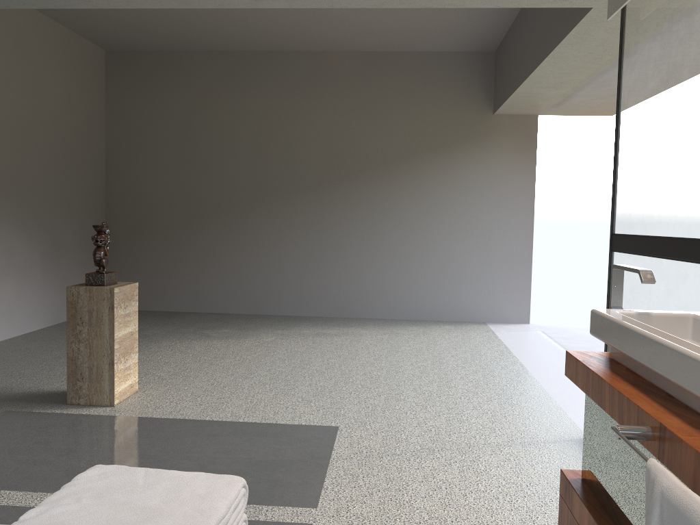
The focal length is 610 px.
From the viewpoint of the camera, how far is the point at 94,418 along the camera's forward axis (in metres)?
3.34

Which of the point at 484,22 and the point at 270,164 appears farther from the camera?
the point at 270,164

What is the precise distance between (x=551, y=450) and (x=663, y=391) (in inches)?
63.9

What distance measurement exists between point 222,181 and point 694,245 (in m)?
5.52

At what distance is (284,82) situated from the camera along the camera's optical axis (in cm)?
683

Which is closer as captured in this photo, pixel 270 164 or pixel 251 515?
pixel 251 515

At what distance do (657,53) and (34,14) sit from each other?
7070 millimetres

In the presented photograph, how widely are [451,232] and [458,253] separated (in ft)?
0.82

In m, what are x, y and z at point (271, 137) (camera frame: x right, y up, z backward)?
(-0.89, 1.42, -6.89)

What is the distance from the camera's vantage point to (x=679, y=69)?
299 inches

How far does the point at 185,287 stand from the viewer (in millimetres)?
7082

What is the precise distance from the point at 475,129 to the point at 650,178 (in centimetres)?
243

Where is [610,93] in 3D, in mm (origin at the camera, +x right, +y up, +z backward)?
(2353, 1526, -5463)

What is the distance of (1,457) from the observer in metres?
2.78

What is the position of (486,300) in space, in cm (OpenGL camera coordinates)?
(153, -43, -684)

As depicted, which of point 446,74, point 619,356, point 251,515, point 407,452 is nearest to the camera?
point 619,356

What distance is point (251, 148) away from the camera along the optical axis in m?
6.92

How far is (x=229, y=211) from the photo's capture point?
698 centimetres

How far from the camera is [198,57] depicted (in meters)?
6.88

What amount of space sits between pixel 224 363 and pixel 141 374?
0.64m

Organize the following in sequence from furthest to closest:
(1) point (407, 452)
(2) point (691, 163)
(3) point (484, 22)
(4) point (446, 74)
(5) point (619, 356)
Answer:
(4) point (446, 74)
(3) point (484, 22)
(2) point (691, 163)
(1) point (407, 452)
(5) point (619, 356)

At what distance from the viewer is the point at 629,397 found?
4.85 ft

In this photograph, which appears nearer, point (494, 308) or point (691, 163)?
point (691, 163)
